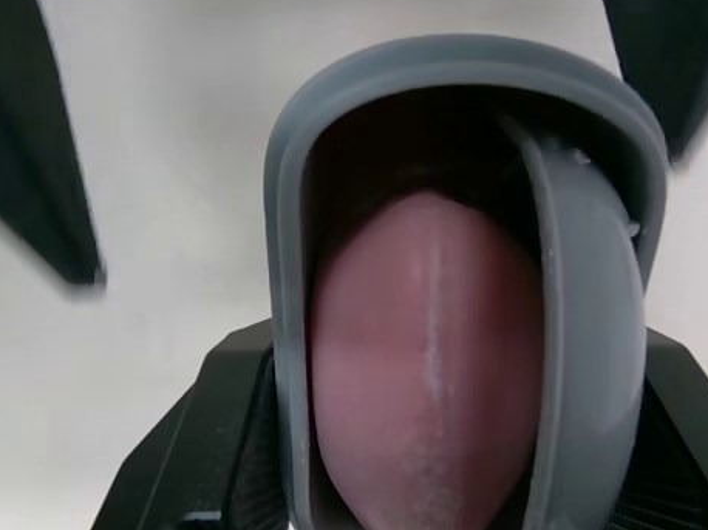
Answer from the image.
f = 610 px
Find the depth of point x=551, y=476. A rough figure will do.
55 mm.
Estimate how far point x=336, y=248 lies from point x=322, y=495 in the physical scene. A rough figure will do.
I'd say 30 mm.
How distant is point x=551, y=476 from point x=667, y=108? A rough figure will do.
I'd say 39 mm.
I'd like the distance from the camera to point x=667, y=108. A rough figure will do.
Close to 62 mm.
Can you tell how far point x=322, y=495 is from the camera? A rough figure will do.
About 70 mm from the camera.
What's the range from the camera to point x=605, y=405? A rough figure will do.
Close to 54 mm.
